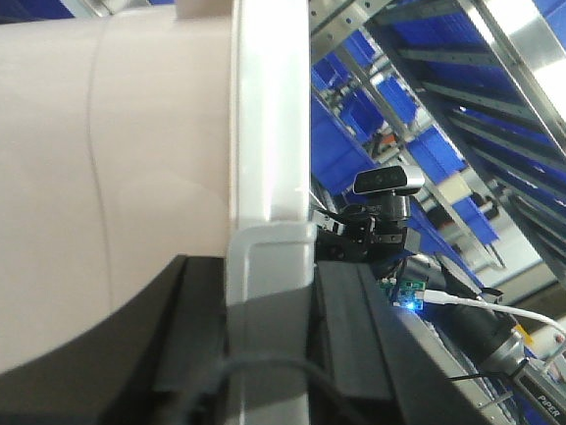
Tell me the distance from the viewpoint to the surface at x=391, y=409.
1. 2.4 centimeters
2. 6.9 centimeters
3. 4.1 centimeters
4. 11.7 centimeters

2

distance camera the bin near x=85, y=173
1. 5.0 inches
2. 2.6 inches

1

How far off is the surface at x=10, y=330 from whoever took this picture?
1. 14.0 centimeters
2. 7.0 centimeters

1

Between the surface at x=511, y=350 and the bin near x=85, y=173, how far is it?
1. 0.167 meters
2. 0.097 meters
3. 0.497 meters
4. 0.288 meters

3

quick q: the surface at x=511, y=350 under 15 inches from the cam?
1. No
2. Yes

1

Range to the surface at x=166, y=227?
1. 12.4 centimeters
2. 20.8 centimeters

1

